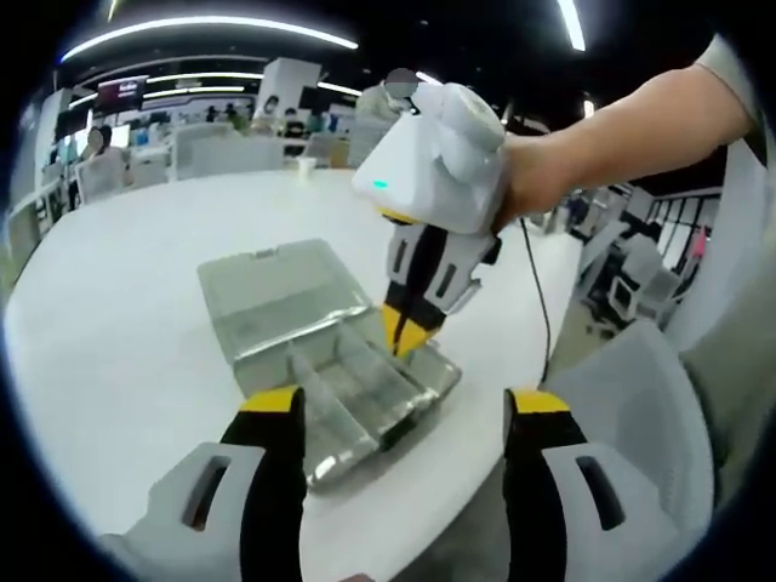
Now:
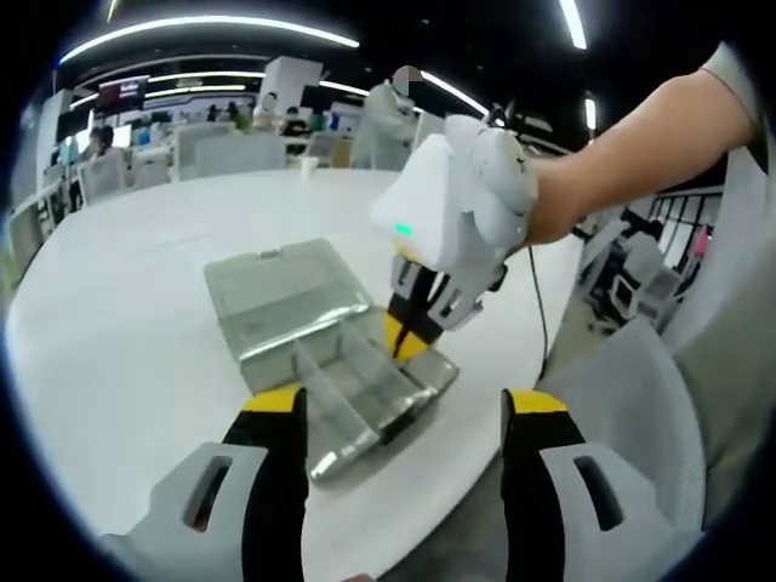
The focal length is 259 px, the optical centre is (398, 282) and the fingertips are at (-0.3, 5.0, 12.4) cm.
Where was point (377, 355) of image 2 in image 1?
[376, 358]
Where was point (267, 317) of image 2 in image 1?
[261, 318]
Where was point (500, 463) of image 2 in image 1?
[502, 464]
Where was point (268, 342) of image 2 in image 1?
[263, 344]
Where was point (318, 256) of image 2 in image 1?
[315, 256]
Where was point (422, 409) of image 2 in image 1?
[423, 413]
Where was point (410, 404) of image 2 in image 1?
[410, 408]
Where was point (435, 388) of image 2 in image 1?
[437, 391]
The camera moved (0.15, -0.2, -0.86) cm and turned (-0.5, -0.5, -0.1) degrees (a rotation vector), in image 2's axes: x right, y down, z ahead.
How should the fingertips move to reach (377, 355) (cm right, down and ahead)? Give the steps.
In image 1: (376, 358)
Lens distortion: small
With the camera's turn undone = (376, 358) rotated by (0.5, 0.5, 0.1) degrees = (378, 355)
Shift in x = 378 - 377 = 1 px, too small to triangulate
Depth ≈ 21.6 cm
Right of the camera ≈ -1.8 cm
Down from the camera ≈ 6.4 cm
Offset = (right, down, depth) - fingertips = (-1.8, 6.4, 21.6) - (-0.3, 5.0, 12.4) = (-1.5, 1.4, 9.2) cm
Would closing now pinch that exact spot? no
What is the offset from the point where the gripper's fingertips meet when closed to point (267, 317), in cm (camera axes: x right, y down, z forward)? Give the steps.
In image 1: (261, 318)
Lens distortion: too large to triangulate
Depth ≈ 23.1 cm
Right of the camera ≈ -13.0 cm
Down from the camera ≈ 3.5 cm
Offset = (right, down, depth) - fingertips = (-13.0, 3.5, 23.1) - (-0.3, 5.0, 12.4) = (-12.7, -1.5, 10.7) cm
Would closing now pinch that exact spot? no
